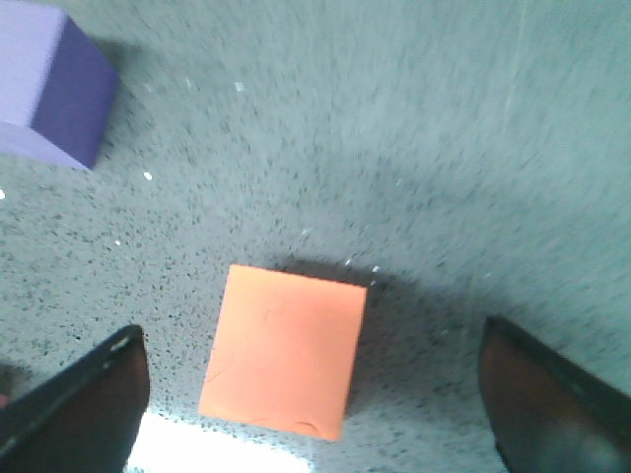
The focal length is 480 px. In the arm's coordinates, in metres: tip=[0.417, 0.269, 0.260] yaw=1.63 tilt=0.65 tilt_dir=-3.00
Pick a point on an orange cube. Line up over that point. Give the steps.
Orange cube: at (288, 329)
Spot straight below the gripper: (337, 362)
Offset right in the picture ~ -0.020 m
Offset up in the picture ~ 0.013 m
Picture right, in the arm's axes = (cos(yaw), sin(yaw)) = (cos(1.63), sin(1.63)) = (-0.059, 0.998)
Picture up, in the arm's axes = (-sin(yaw), cos(yaw)) = (-0.998, -0.059)
Move = offset right * picture right + offset up * picture up = -0.020 * (-0.059, 0.998) + 0.013 * (-0.998, -0.059) = (-0.012, -0.021) m
Goal = tip + move = (0.417, 0.269) + (-0.012, -0.021) = (0.405, 0.248) m
Distance to move = sqrt((-0.012)**2 + (-0.021)**2) = 0.024 m
Lined up already (within 0.02 m)? 0.024 >= 0.02, so no
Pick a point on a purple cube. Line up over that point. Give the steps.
Purple cube: at (57, 81)
Spot straight below the gripper: (337, 362)
Offset right in the picture ~ -0.128 m
Offset up in the picture ~ 0.132 m
Picture right, in the arm's axes = (cos(yaw), sin(yaw)) = (cos(1.63), sin(1.63)) = (-0.059, 0.998)
Picture up, in the arm's axes = (-sin(yaw), cos(yaw)) = (-0.998, -0.059)
Move = offset right * picture right + offset up * picture up = -0.128 * (-0.059, 0.998) + 0.132 * (-0.998, -0.059) = (-0.124, -0.136) m
Goal = tip + move = (0.417, 0.269) + (-0.124, -0.136) = (0.293, 0.133) m
Distance to move = sqrt((-0.124)**2 + (-0.136)**2) = 0.184 m
Lined up already (within 0.02 m)? 0.184 >= 0.02, so no
